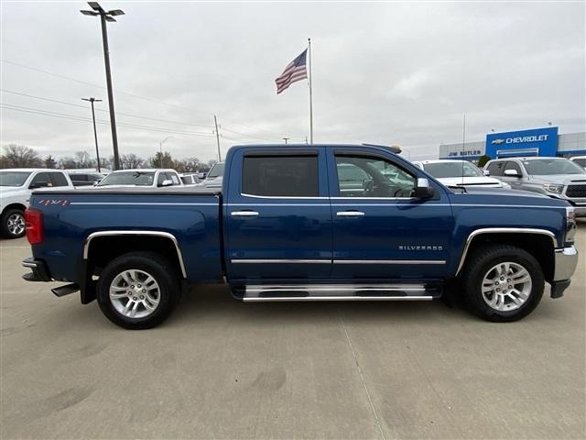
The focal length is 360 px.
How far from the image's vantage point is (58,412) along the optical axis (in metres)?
2.53

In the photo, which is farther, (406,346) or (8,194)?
(8,194)

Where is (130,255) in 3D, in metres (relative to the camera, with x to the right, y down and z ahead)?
(-1.71, 0.37, 3.75)

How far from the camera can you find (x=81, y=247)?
3.61 meters

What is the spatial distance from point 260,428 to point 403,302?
2.71 meters

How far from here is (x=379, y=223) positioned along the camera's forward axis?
12.0 feet

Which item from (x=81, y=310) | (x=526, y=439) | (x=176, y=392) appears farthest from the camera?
(x=81, y=310)

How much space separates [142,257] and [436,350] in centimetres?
304

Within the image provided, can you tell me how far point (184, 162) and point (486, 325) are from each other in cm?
8158

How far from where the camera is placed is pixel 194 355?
129 inches

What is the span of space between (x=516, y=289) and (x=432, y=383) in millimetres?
1783

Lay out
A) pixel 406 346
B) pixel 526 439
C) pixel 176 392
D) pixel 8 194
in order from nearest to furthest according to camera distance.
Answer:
1. pixel 526 439
2. pixel 176 392
3. pixel 406 346
4. pixel 8 194

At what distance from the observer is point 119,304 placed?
3787 millimetres

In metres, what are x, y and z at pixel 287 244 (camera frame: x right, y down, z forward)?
(-0.05, 0.25, 3.69)

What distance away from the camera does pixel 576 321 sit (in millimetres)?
3902

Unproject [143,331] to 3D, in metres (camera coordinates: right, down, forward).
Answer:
(-1.59, 1.18, 3.78)

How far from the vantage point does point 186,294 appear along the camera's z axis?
4867 millimetres

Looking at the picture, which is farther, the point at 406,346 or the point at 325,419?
the point at 406,346

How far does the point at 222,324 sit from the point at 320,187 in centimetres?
184

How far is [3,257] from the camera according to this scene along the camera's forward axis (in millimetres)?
7246

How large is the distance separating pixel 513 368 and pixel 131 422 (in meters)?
3.02

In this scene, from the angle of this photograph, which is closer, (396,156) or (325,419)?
(325,419)

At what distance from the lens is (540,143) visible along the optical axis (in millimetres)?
45562
